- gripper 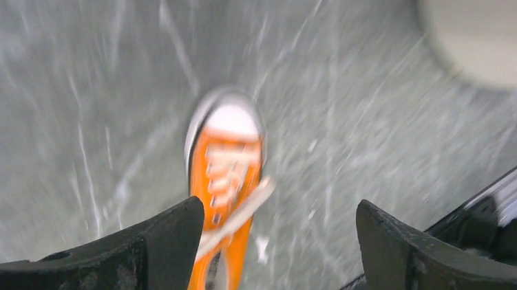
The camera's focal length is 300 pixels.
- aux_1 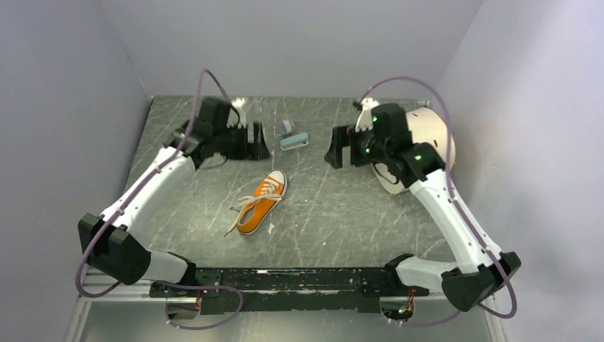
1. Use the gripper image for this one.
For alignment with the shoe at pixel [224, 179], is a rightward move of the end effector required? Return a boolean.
False
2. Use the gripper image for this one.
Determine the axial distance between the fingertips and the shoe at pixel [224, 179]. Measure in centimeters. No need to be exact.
10 centimetres.
